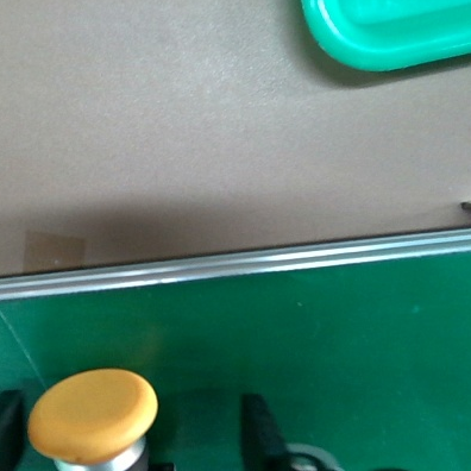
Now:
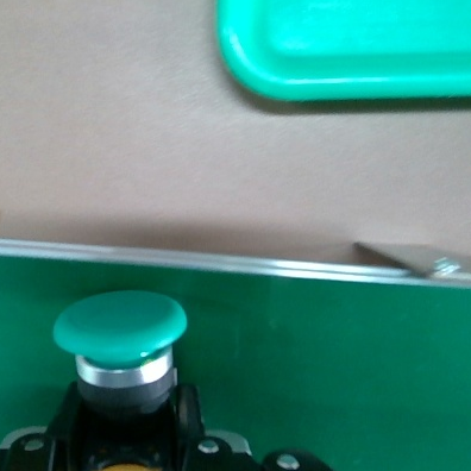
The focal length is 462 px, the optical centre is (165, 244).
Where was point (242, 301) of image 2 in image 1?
[410, 288]
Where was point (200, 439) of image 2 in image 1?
on the gripper
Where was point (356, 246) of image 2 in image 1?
[463, 206]
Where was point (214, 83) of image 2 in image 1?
[293, 66]
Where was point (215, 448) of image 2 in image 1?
on the gripper
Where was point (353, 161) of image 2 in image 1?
[448, 120]
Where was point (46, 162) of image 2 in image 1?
[127, 179]
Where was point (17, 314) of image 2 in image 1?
[172, 347]
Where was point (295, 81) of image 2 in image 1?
[393, 49]
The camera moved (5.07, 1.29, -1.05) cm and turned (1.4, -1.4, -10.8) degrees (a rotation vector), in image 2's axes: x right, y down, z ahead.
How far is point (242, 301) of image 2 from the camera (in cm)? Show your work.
In image 1: (410, 288)
Lens distortion: small
With the camera's turn undone = (410, 288) rotated by (-1.4, 1.4, 10.8) degrees = (412, 347)
Disparity in x = 412 - 242 = 170 px
Pixels from centre = 412 - 165 = 247 px
Depth = (focal length * move right - pixels from centre * move ahead) / disparity = (462 * 5.07 - 247 * (-1.05)) / 170 = (2342.34 - (-259.35)) / 170 = 2601.69 / 170 = 15.3 cm
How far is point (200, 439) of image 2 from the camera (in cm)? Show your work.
In image 1: it moves with the camera, so can't triangulate
Depth ~ 12.0 cm
